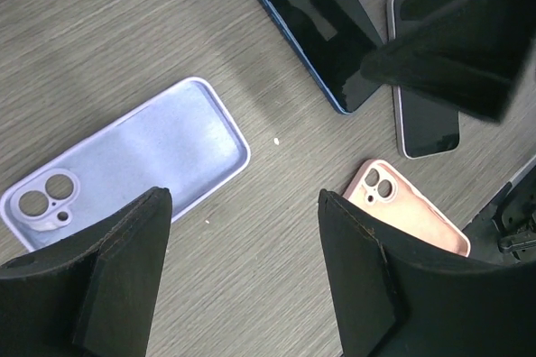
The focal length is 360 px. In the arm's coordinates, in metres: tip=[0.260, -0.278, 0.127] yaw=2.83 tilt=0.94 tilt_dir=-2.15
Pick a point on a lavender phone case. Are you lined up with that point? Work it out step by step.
Lavender phone case: at (180, 142)
Spot straight below the gripper: (192, 181)
Gap right in the picture ≈ -0.010 m
Gap up in the picture ≈ 0.027 m
Picture right, in the arm's axes = (cos(yaw), sin(yaw)) = (cos(2.83), sin(2.83)) = (-0.952, 0.307)
Picture up, in the arm's axes = (-sin(yaw), cos(yaw)) = (-0.307, -0.952)
Move = gap right · picture right + gap up · picture up = -0.010 · (-0.952, 0.307) + 0.027 · (-0.307, -0.952) = (0.001, -0.029) m
Target = tip + move = (0.260, -0.278) + (0.001, -0.029) = (0.261, -0.307) m
Distance to move = √(0.001² + (-0.029)²) = 0.029 m
Lined up (within 0.02 m)? 0.029 ≥ 0.02, so no
